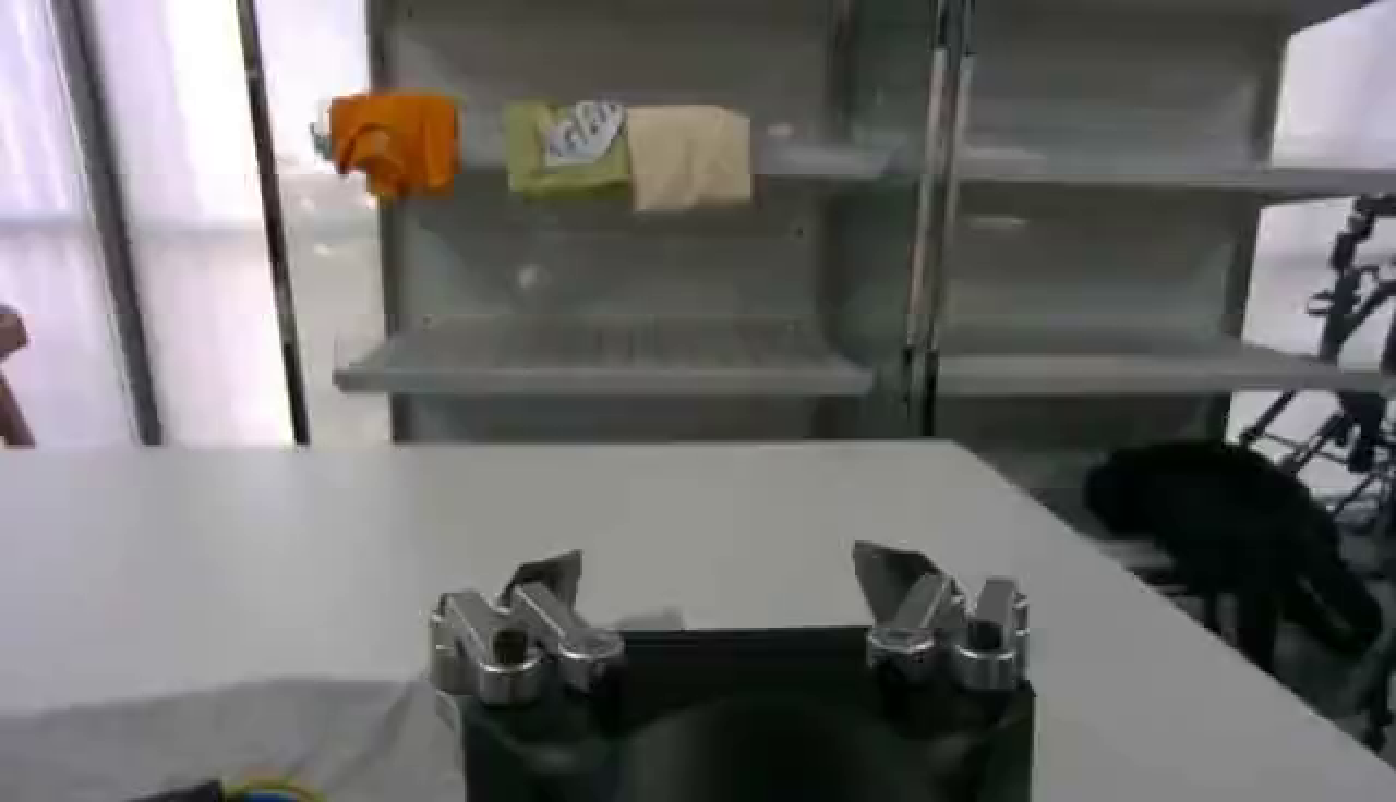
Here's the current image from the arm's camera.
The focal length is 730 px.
Could you figure out which of the grey cloth and the fabric at (389, 127) is farther away?
A) the grey cloth
B) the fabric
B)

For the fabric at (389, 127), is its width over 100 mm?
A) Yes
B) No
A)

